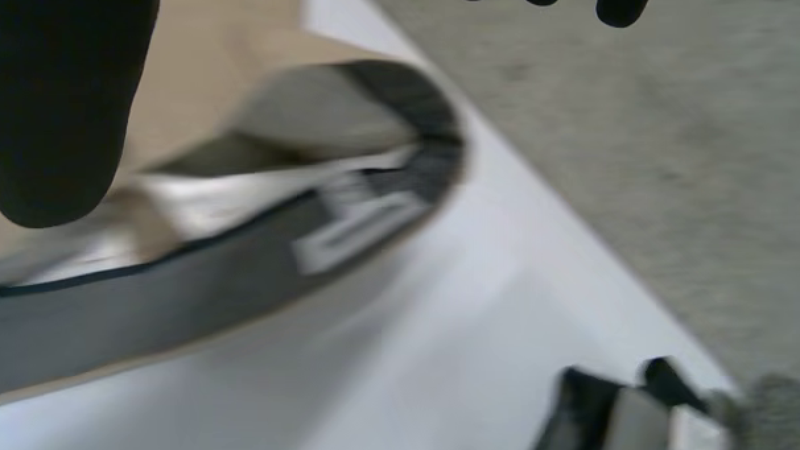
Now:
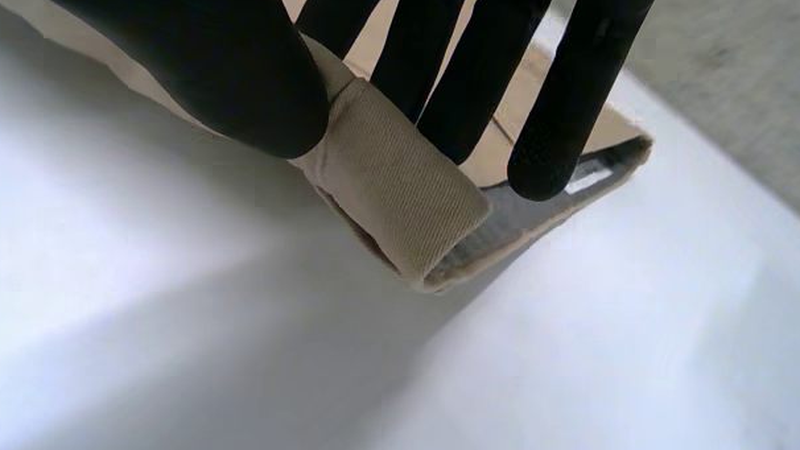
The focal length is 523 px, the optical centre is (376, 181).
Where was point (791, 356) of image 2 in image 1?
[510, 358]
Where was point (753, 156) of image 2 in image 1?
[545, 163]
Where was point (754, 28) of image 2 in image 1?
[546, 47]
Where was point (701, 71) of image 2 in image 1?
[505, 83]
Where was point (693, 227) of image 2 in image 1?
[455, 239]
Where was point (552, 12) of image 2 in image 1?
[380, 15]
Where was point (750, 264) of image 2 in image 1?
[503, 272]
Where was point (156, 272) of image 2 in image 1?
out of view
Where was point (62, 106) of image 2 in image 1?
out of view
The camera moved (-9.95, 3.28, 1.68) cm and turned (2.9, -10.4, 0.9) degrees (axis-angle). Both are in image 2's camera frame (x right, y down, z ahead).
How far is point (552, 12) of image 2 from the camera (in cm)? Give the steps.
In image 1: (380, 15)
Lens distortion: small
Corrected for the turn = (380, 15) rotated by (-2.9, 10.4, -0.9) degrees = (473, 40)
Disparity in x = 473 - 552 = -79 px
Pixels from centre = 473 - 376 = 97 px
Depth = (focal length * move right - pixels from centre * move ahead) / disparity = (523 * (-9.95) - 97 * 1.68) / (-79) = (-5203.85 - 162.96) / (-79) = -5366.81 / (-79) = 67.9 cm
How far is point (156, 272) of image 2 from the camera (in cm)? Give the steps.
In image 1: out of view, so can't triangulate
Estimated depth ~ 18.1 cm
